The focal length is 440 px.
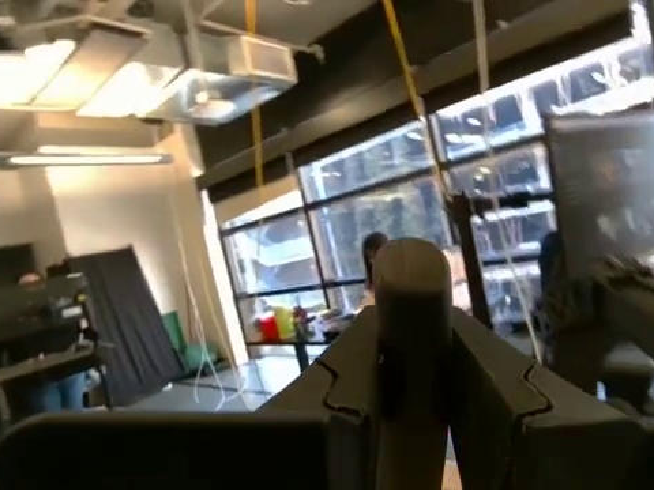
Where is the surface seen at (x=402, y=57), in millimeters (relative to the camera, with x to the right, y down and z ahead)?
(593, -1458, 3394)

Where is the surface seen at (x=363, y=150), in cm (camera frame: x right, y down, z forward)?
(33.1, -84.6, 394.0)

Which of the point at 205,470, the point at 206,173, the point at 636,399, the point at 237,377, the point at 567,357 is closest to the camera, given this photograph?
the point at 205,470

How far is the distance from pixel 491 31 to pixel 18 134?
172.79 inches

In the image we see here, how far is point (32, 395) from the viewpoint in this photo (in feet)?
10.267

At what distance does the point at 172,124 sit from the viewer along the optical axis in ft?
17.146

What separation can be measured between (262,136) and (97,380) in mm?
2624

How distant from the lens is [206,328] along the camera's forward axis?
5.200m

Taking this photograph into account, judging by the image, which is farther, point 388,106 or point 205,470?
point 388,106

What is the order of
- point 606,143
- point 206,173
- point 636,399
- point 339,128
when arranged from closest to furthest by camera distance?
point 636,399
point 606,143
point 339,128
point 206,173

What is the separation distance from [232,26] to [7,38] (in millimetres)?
1456

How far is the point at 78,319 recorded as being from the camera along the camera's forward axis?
298.7 centimetres

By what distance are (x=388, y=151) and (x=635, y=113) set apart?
283.2cm

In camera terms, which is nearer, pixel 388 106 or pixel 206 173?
pixel 388 106

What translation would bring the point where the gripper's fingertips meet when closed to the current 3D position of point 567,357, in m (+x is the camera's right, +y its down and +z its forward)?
(0.225, 0.095, 0.319)

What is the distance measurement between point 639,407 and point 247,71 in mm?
3305

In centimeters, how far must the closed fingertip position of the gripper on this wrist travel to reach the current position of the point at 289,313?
271.9

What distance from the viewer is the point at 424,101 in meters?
3.461

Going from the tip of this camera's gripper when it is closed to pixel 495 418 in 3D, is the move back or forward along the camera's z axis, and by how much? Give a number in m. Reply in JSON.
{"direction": "back", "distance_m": 0.044}

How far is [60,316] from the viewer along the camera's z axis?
114.82 inches

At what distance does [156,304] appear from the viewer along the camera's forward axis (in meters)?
5.118

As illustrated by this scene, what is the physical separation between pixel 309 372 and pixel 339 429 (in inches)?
1.29

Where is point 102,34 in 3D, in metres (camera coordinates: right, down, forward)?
(-1.217, -1.150, 2.523)

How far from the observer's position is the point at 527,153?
10.086ft

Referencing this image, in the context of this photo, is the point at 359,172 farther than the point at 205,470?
Yes

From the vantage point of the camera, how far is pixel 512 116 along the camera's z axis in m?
3.106

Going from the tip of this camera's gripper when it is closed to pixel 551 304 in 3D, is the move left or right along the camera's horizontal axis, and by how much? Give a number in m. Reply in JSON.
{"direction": "right", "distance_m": 0.194}
